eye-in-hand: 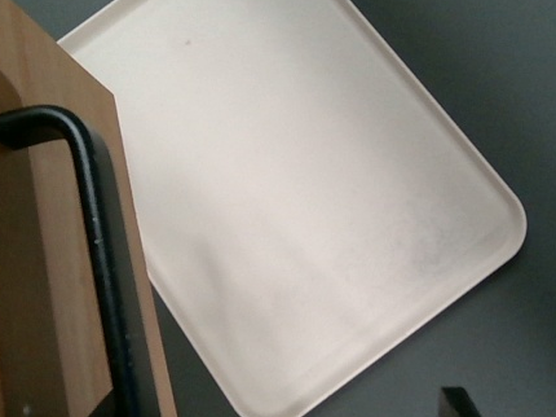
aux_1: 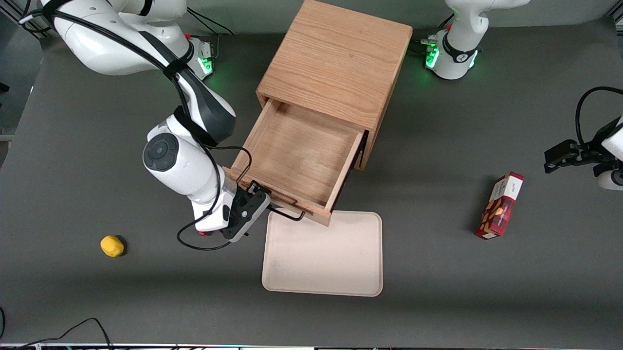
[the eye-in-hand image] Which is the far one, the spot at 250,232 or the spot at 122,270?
spot at 250,232
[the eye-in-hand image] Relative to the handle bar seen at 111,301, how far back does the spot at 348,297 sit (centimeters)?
25.6
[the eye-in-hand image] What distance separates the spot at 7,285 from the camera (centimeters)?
15.3
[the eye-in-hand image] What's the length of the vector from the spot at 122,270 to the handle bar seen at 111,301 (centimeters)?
1.0
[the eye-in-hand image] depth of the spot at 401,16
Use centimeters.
42.9
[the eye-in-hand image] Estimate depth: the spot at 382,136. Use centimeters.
41.1
